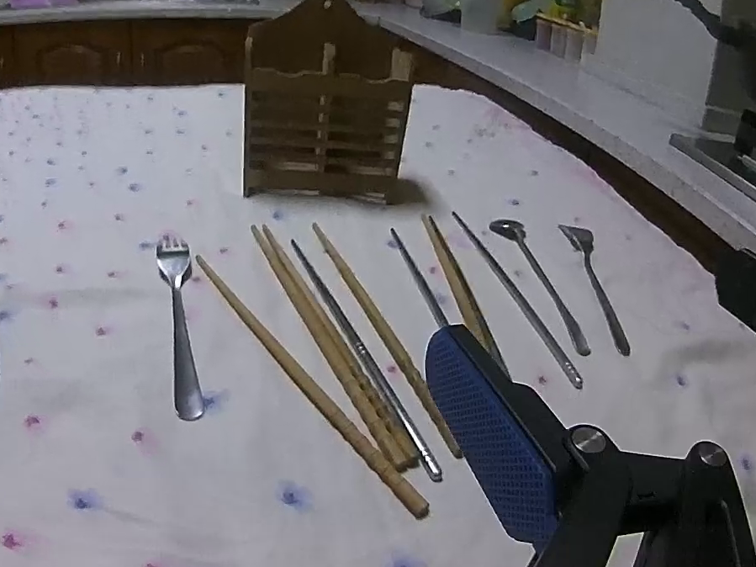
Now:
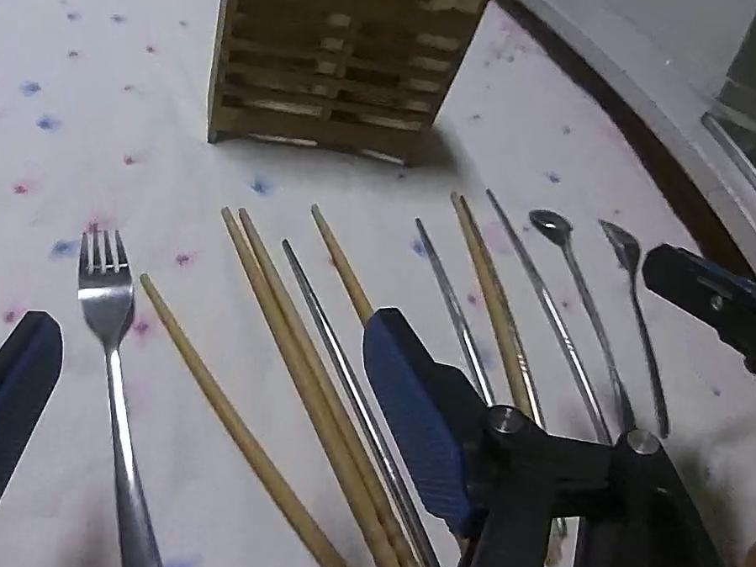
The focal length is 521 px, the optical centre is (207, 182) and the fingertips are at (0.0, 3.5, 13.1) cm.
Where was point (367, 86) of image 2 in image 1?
[346, 144]
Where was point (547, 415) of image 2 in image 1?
[499, 341]
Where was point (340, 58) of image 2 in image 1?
[323, 126]
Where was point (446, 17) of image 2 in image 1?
[390, 86]
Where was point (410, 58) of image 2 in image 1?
[372, 120]
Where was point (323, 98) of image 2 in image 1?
[318, 157]
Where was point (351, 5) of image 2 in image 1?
[322, 88]
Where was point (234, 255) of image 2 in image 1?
[257, 248]
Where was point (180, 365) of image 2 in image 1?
[219, 298]
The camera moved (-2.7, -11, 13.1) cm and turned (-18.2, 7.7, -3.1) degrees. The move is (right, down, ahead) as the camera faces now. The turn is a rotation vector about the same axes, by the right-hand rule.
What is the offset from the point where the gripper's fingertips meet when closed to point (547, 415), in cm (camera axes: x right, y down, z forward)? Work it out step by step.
In image 1: (499, 341)
Lens distortion: too large to triangulate
Depth by eye ≈ 20.4 cm
Right of the camera ≈ 17.4 cm
Down from the camera ≈ 11.9 cm
From the fingertips = (right, down, depth) - fingertips = (17.4, 11.9, 20.4) - (0.0, 3.5, 13.1) = (17.4, 8.4, 7.3) cm
Would closing now pinch that exact spot? no
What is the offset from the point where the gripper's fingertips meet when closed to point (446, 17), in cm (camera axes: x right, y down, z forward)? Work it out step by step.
In image 1: (390, 86)
Lens distortion: too large to triangulate
Depth by eye ≈ 25.7 cm
Right of the camera ≈ 13.3 cm
Down from the camera ≈ -9.2 cm
From the fingertips = (right, down, depth) - fingertips = (13.3, -9.2, 25.7) - (0.0, 3.5, 13.1) = (13.3, -12.7, 12.6) cm
Would closing now pinch that exact spot? no
